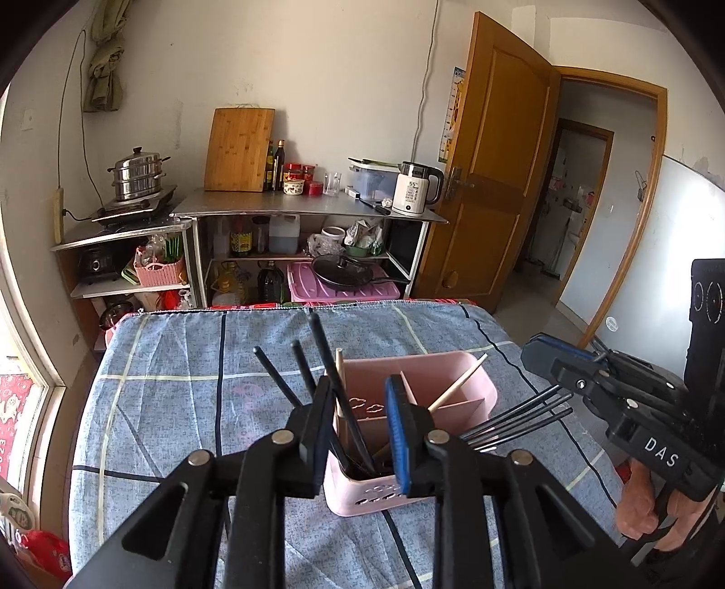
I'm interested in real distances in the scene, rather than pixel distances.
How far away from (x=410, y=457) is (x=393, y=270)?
1.525 m

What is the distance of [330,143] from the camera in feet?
4.213

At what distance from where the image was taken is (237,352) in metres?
0.393

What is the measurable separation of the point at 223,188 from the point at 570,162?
12.434 feet

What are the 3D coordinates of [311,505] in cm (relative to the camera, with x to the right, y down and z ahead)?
(-4.8, 20.1, 23.6)

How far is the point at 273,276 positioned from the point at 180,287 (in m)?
0.578

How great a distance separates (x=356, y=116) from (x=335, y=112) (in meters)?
0.119

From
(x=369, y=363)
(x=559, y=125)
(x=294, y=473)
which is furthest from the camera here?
(x=559, y=125)

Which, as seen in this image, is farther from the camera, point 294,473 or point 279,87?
point 279,87

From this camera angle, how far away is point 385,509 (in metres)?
0.243

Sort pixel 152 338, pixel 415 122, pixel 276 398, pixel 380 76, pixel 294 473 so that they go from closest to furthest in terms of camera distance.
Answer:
1. pixel 294 473
2. pixel 276 398
3. pixel 152 338
4. pixel 380 76
5. pixel 415 122

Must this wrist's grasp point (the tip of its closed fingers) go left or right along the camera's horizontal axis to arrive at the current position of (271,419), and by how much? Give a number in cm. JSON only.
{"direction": "left", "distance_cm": 10.6}

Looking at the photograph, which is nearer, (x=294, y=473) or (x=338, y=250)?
(x=294, y=473)

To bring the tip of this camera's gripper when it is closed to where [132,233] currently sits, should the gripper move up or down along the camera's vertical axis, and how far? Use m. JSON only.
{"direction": "up", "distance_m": 0.330}

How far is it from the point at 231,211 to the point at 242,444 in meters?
0.902

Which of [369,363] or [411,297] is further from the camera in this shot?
[411,297]

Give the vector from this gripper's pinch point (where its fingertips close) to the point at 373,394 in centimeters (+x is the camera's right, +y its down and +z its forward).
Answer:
(1.5, 4.3, 12.2)

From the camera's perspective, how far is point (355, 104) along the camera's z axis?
1186 mm

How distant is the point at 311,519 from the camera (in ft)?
0.728

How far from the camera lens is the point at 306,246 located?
148.7 centimetres

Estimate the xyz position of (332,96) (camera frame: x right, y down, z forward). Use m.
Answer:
(-0.132, -1.118, 1.129)

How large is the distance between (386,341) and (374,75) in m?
1.467

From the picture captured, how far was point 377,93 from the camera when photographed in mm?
1174

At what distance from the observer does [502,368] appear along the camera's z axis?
0.457 meters

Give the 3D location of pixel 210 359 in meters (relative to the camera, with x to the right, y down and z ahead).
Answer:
(-0.220, 0.072, 0.371)

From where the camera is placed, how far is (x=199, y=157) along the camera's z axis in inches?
42.88

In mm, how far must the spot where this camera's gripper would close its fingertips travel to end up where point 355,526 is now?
206
